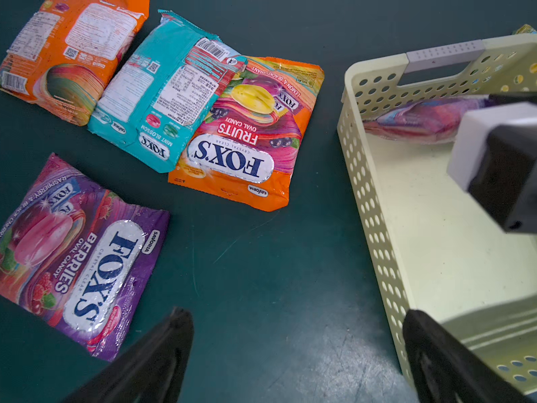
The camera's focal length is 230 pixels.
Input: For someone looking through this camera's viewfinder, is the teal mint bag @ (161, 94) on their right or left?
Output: left
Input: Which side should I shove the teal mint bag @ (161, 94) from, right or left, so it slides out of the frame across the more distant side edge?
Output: left
